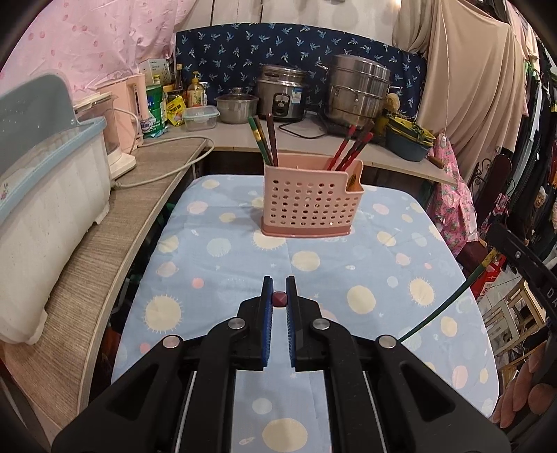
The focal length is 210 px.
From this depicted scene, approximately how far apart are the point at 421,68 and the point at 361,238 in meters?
1.222

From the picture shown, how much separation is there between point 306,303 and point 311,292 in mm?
245

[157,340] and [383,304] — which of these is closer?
[157,340]

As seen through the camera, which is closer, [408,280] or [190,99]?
[408,280]

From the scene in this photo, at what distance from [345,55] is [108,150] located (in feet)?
2.978

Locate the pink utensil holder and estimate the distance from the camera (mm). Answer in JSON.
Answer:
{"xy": [310, 202], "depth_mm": 368}

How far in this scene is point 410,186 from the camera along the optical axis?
87.3cm

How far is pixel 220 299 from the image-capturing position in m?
0.304

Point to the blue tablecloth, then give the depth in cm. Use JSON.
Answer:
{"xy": [383, 251], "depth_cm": 40.4}

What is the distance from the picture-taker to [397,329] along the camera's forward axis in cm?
27.8

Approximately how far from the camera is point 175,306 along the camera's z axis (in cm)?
28.4

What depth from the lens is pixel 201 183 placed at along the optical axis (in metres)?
0.538

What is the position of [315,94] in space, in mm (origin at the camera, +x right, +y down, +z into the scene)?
(204, -750, 1044)

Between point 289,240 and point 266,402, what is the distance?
28.6 cm

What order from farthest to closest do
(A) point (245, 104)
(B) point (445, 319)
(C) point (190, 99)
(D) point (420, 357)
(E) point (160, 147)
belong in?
1. (C) point (190, 99)
2. (A) point (245, 104)
3. (E) point (160, 147)
4. (B) point (445, 319)
5. (D) point (420, 357)

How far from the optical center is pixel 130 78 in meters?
0.389

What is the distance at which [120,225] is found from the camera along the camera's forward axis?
30.6 centimetres

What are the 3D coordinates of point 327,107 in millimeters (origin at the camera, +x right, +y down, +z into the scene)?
(214, -530, 842)

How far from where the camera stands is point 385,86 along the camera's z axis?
676 millimetres
